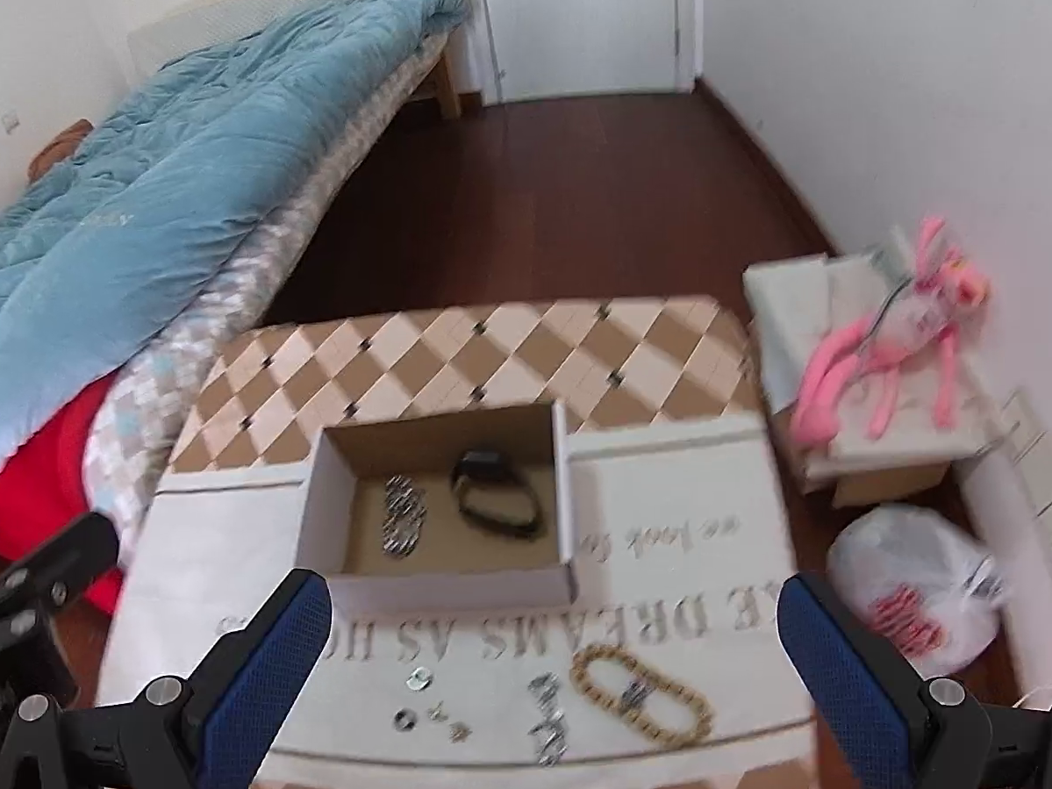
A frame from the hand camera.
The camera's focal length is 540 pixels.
Would moving the black smartwatch seen at x=481, y=467 rightward in the camera view bring it horizontally closer to the pink plush toy seen at x=949, y=289?
yes

Which side of the frame, right or left, is free of the pink plush toy seen at x=949, y=289?
left

